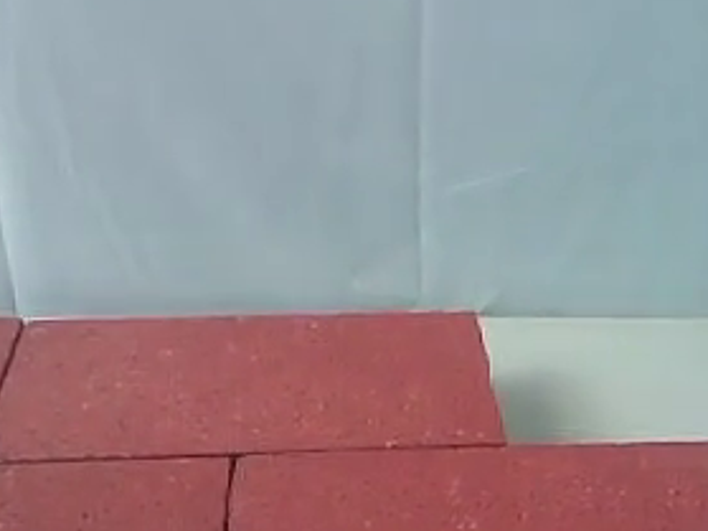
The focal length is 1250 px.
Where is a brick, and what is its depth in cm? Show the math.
Pixel: (97, 389)
Opposite edges: (4, 391), (489, 377)
Size in pixels = √((489 − 4)² + (391 − 377)²) = 485 px
True size ≈ 23.1 cm
Distance from the camera = focal length × true size / size in pixels = 1250 × 23.1 / 485 = 59.5 cm
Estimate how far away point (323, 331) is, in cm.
64.7
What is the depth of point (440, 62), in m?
0.689
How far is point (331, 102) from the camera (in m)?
0.699
